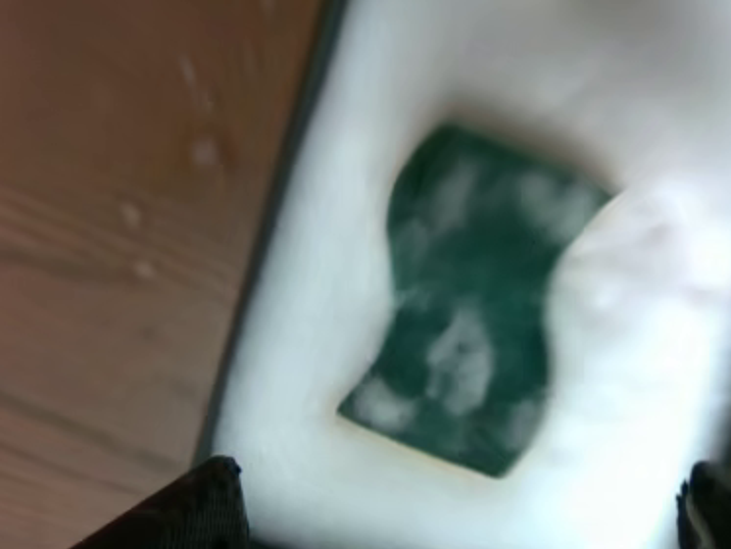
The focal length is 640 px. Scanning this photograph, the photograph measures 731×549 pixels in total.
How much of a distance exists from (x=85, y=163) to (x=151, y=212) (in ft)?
0.106

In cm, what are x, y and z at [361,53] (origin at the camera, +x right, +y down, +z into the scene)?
(-0.1, -8.1, 23.7)

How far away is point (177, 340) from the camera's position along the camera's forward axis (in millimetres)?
278

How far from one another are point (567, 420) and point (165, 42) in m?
0.215

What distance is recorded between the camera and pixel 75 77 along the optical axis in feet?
0.882

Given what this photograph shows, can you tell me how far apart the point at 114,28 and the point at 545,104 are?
17.1 centimetres

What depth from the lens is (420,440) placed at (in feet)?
0.804

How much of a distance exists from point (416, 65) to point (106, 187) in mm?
135

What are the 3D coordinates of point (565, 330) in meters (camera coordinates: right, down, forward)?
(0.076, 0.021, 0.234)

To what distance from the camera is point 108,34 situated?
26.5cm

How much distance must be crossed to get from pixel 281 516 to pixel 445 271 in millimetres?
111

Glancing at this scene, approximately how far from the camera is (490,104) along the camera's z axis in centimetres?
22.7

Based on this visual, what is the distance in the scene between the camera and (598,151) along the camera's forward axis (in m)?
0.224

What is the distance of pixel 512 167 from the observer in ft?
0.756

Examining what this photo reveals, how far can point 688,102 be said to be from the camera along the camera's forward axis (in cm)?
22.0

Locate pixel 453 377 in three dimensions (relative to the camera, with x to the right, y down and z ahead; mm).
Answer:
(34, 39, 241)

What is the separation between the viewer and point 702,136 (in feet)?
0.727

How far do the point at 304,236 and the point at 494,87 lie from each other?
3.56 inches

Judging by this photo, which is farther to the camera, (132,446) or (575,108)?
(132,446)
